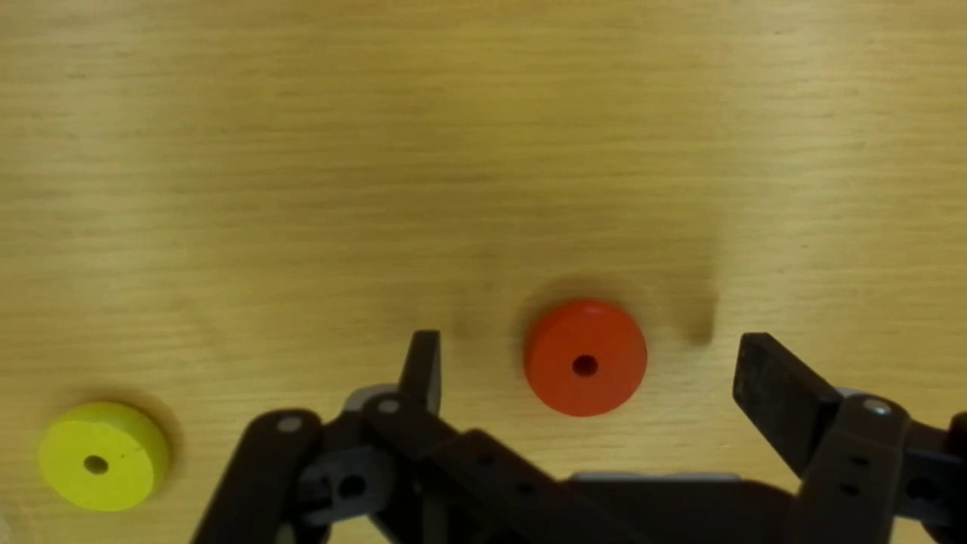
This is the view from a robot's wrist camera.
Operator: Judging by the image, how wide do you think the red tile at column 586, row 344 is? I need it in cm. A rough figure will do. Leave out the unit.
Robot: 4
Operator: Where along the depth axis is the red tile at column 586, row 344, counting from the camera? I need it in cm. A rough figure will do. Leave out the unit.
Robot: 16
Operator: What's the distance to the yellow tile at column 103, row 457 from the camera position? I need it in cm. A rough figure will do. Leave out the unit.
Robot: 17
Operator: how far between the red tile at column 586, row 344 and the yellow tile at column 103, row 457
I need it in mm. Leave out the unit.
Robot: 155
